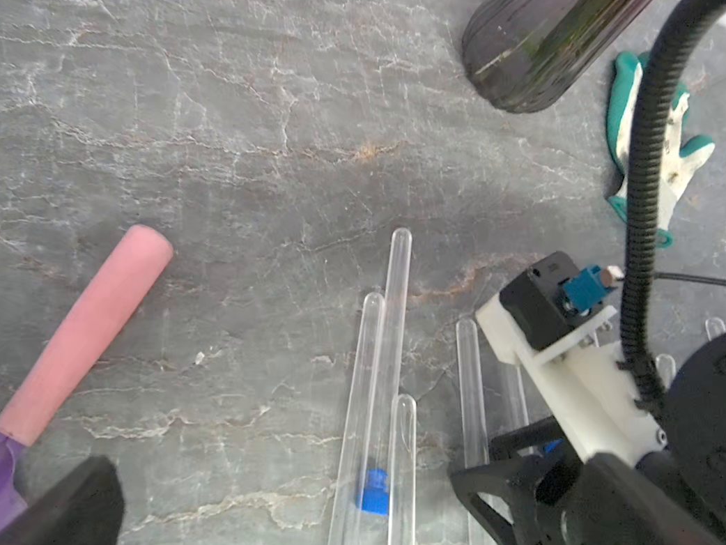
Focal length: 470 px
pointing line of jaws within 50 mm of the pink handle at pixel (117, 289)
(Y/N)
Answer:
N.
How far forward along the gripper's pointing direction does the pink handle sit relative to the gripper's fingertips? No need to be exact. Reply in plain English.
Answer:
The fingertips would come level with the pink handle after a forward move of 123 mm.
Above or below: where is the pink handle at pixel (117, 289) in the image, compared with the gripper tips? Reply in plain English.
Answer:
The pink handle at pixel (117, 289) appears above the gripper tips in the image.
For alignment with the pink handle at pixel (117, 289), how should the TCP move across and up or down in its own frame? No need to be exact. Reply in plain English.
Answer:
To center the pink handle at pixel (117, 289) on the tool axis, the gripper moves 105 mm left and 41 mm down.
